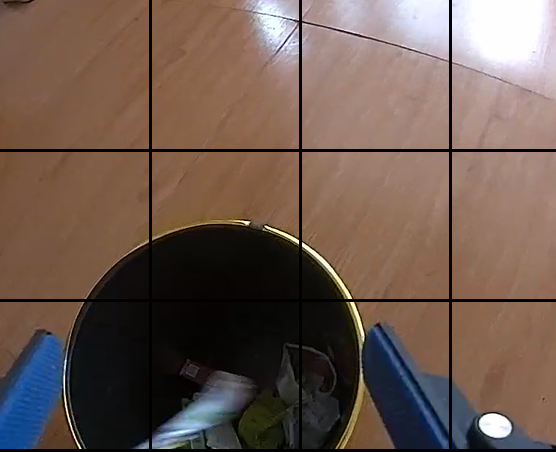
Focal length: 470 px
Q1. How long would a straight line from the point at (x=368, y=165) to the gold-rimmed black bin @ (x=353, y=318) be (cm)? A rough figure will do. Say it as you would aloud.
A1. thirty-nine centimetres

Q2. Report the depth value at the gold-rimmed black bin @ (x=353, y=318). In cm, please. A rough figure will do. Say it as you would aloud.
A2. thirty-three centimetres

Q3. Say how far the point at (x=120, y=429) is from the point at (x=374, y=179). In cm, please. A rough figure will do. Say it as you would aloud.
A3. forty-seven centimetres

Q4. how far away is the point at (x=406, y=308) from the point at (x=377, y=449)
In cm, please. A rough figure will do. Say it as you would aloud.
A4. eighteen centimetres

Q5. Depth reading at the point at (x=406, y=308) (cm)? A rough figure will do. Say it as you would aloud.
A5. fifty-seven centimetres

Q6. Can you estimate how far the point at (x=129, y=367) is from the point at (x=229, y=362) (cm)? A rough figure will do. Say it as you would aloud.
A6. fourteen centimetres

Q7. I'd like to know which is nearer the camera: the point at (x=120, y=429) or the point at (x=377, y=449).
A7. the point at (x=120, y=429)

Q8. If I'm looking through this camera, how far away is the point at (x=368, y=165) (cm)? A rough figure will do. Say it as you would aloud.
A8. sixty-eight centimetres

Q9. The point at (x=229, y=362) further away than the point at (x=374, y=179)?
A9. no

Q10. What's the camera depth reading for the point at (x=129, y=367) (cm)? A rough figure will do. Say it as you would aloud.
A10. forty-four centimetres

